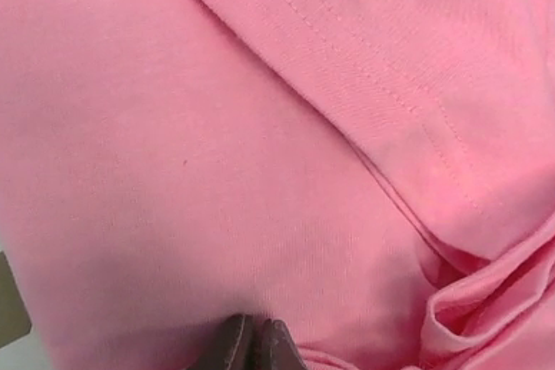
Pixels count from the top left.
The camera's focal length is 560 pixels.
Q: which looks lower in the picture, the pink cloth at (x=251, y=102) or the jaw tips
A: The jaw tips.
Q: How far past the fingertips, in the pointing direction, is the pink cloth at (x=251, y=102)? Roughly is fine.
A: Approx. 3 cm.
